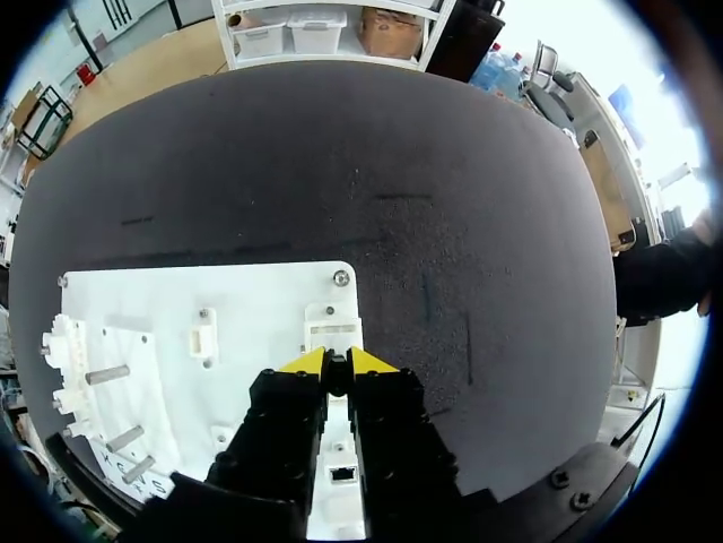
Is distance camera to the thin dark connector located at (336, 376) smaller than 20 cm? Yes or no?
yes

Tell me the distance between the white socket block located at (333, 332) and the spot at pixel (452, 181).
~14.5 cm

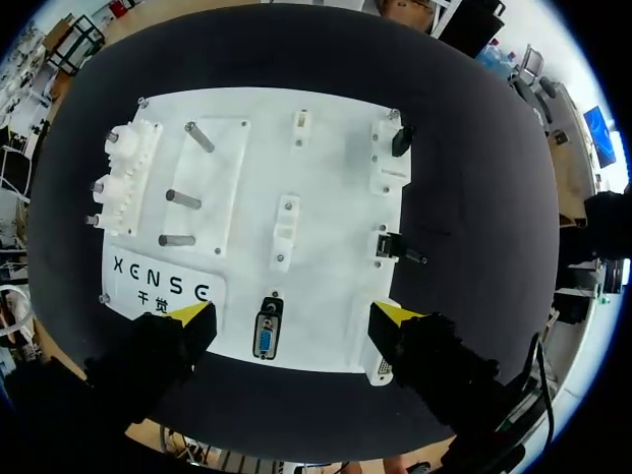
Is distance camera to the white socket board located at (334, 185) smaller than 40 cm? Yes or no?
yes

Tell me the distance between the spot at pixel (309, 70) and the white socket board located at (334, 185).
~13.5 cm

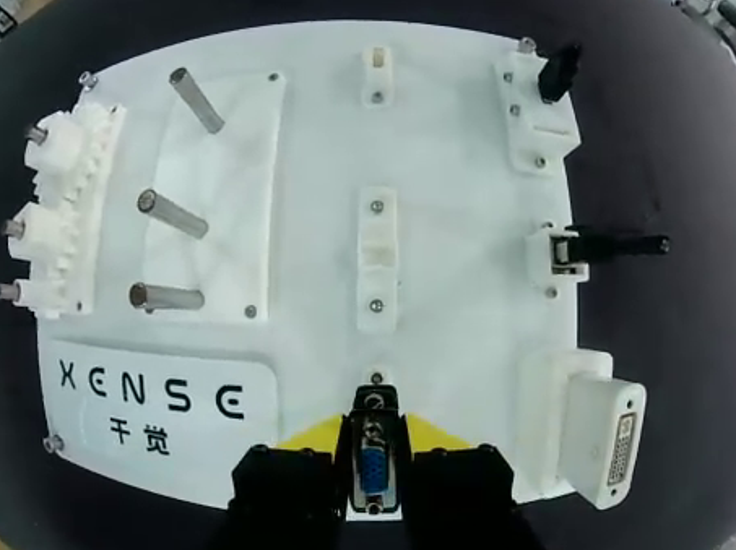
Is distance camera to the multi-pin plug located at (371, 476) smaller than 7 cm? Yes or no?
no

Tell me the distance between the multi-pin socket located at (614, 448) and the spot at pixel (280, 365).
~12.9 cm

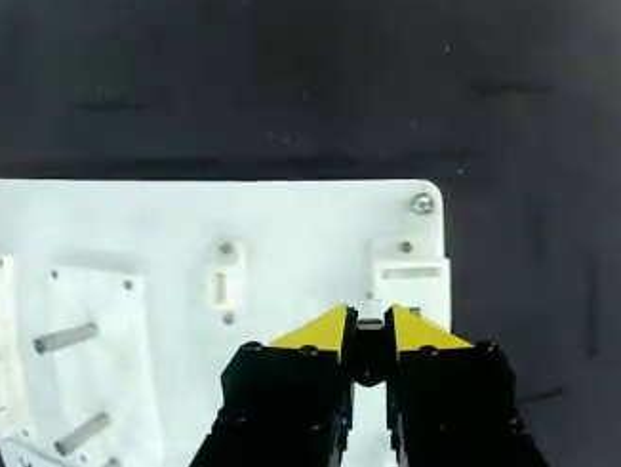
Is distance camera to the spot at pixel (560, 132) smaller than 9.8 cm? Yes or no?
no

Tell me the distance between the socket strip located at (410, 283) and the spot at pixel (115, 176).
~15.4 cm

